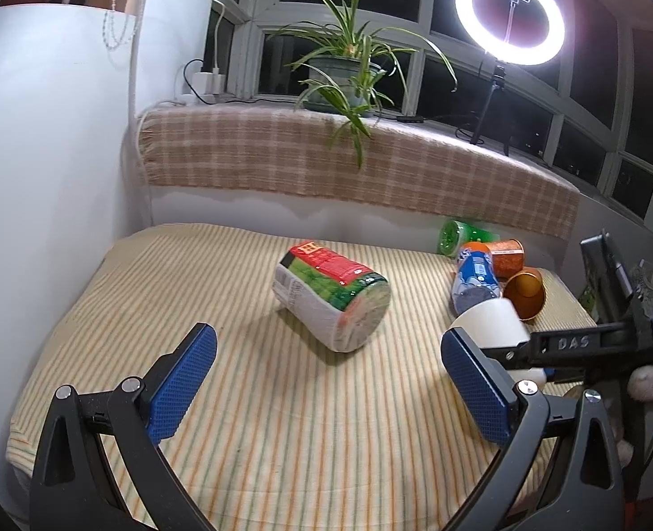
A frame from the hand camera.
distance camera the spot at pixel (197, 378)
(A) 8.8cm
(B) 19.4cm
(A)
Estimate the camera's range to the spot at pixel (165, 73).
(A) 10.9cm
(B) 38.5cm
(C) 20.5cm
(B)
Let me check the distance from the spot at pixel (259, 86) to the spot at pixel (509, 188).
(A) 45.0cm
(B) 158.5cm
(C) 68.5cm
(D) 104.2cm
(D)
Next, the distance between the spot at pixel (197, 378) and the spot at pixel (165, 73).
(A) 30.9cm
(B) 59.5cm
(B)
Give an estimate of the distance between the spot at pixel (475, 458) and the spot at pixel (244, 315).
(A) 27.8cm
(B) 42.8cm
(A)
